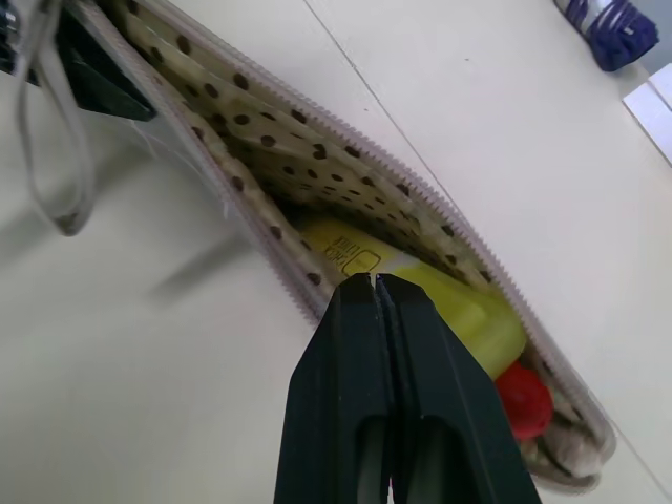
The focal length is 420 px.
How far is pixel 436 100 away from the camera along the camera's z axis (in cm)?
31.1

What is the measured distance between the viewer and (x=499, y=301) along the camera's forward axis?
0.121 m

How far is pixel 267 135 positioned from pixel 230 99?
0.68 inches

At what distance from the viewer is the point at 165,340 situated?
17.2 centimetres

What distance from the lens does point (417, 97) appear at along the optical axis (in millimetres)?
304

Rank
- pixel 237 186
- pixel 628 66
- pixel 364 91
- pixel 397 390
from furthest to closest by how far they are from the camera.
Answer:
pixel 628 66, pixel 364 91, pixel 237 186, pixel 397 390

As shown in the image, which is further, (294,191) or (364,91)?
(364,91)

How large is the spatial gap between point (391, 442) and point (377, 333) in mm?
17

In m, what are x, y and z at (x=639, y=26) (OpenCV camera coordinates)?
(0.317, -0.230, 0.421)

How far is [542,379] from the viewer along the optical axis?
0.121 metres

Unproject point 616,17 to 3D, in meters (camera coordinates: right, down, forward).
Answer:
(0.298, -0.243, 0.426)

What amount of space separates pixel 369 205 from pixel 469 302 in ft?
0.165

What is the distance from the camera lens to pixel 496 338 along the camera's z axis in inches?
4.44

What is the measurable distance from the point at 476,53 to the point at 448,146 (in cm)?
12.3

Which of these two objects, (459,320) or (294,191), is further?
(294,191)

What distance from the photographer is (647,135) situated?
1.434 ft

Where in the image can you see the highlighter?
[440, 299]

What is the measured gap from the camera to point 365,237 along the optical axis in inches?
6.14
